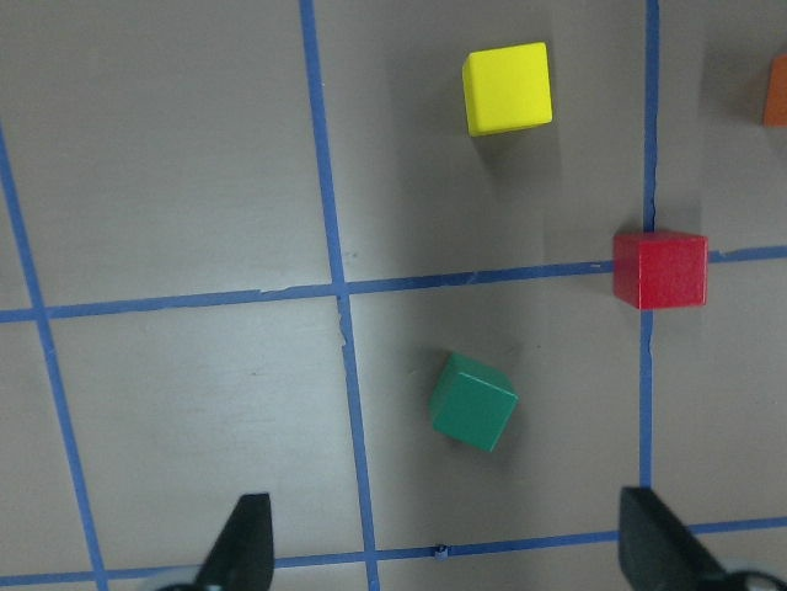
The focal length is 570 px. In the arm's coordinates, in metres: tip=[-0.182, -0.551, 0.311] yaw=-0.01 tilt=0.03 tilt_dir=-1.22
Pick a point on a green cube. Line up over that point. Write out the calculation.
Green cube: pixel (474, 400)
Where the gripper would land: (411, 317)
Gap right in the picture ≈ 0.044 m
Gap up in the picture ≈ -0.054 m
Picture right, in the arm's axes = (cos(yaw), sin(yaw)) = (cos(-0.01), sin(-0.01)) = (1.000, -0.010)
Picture up, in the arm's axes = (-sin(yaw), cos(yaw)) = (0.010, 1.000)
Move = gap right · picture right + gap up · picture up = 0.044 · (1.000, -0.010) + (-0.054) · (0.010, 1.000) = (0.043, -0.054) m
Target = tip + move = (-0.182, -0.551) + (0.043, -0.054) = (-0.139, -0.605) m
Distance to move = √(0.043² + (-0.054)²) = 0.069 m
Already lined up (within 0.02 m)? 0.069 ≥ 0.02, so no
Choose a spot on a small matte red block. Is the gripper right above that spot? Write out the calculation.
Small matte red block: pixel (659, 265)
Where the gripper would land: (411, 317)
Gap right in the picture ≈ 0.173 m
Gap up in the picture ≈ 0.042 m
Picture right, in the arm's axes = (cos(yaw), sin(yaw)) = (cos(-0.01), sin(-0.01)) = (1.000, -0.010)
Picture up, in the arm's axes = (-sin(yaw), cos(yaw)) = (0.010, 1.000)
Move = gap right · picture right + gap up · picture up = 0.173 · (1.000, -0.010) + 0.042 · (0.010, 1.000) = (0.173, 0.040) m
Target = tip + move = (-0.182, -0.551) + (0.173, 0.040) = (-0.009, -0.511) m
Distance to move = √(0.173² + 0.040²) = 0.178 m
Lined up (within 0.02 m)? 0.178 ≥ 0.02, so no
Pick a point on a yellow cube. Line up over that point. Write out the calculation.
Yellow cube: pixel (507, 79)
Where the gripper would land: (411, 317)
Gap right in the picture ≈ 0.063 m
Gap up in the picture ≈ 0.166 m
Picture right, in the arm's axes = (cos(yaw), sin(yaw)) = (cos(-0.01), sin(-0.01)) = (1.000, -0.010)
Picture up, in the arm's axes = (-sin(yaw), cos(yaw)) = (0.010, 1.000)
Move = gap right · picture right + gap up · picture up = 0.063 · (1.000, -0.010) + 0.166 · (0.010, 1.000) = (0.065, 0.165) m
Target = tip + move = (-0.182, -0.551) + (0.065, 0.165) = (-0.117, -0.386) m
Distance to move = √(0.065² + 0.165²) = 0.177 m
Already lined up (within 0.02 m)? 0.177 ≥ 0.02, so no
